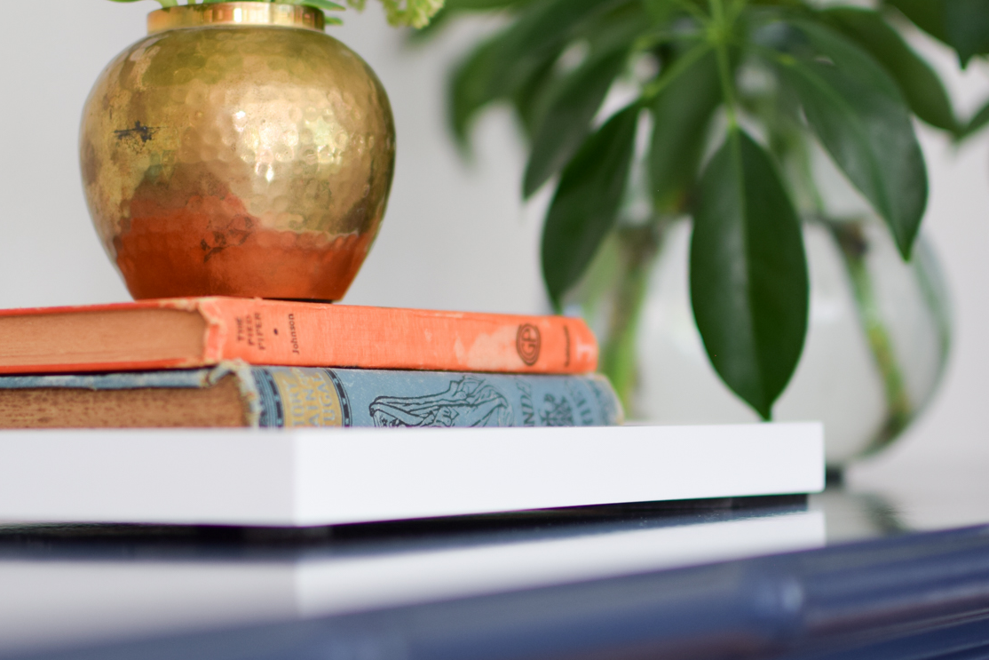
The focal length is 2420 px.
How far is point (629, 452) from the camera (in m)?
0.69
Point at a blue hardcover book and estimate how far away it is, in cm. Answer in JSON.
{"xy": [241, 401], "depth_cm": 62.5}
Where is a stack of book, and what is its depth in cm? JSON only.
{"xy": [225, 371], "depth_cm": 62.7}
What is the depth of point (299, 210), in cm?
72.3
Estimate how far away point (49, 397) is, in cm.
65.7
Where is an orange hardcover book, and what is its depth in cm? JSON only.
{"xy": [209, 341], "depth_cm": 63.4}
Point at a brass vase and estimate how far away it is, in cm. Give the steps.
Position in the image: (237, 155)
Endpoints: (80, 147), (390, 163)
Size in the image = sqrt((390 - 80)^2 + (163 - 147)^2) = 310 px
True size ≈ 9.2 cm
Depth = focal length * true size / size in the image = 2420 * 9.2 / 310 = 71.8 cm
